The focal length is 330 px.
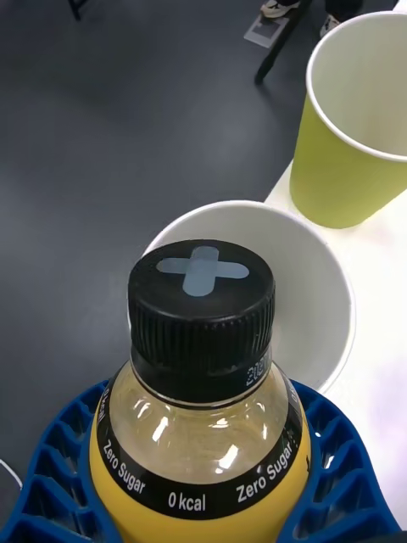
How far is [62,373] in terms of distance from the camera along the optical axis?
1230 millimetres

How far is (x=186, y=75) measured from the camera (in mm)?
1611

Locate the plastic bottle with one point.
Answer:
(202, 399)

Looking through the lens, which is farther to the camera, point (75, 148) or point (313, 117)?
point (75, 148)

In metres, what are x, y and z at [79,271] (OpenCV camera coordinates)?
(-0.496, -0.005, 1.344)

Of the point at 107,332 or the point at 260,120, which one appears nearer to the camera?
the point at 107,332

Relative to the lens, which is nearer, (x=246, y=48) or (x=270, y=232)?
(x=270, y=232)

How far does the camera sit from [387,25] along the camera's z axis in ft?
1.33

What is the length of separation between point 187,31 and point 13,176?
1.14 m

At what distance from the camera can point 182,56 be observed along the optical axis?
165.0 centimetres

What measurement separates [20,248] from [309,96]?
134.4cm

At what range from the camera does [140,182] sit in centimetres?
145.0

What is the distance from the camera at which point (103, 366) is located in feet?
4.04

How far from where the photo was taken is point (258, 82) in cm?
157.8

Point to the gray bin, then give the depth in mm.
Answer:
(335,293), 325 mm

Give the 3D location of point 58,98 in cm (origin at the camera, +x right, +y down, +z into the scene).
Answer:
(-69.8, -84.9, 160.9)

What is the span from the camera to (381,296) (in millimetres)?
529

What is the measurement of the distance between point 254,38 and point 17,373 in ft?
6.15

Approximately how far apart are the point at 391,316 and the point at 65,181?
54.85 inches
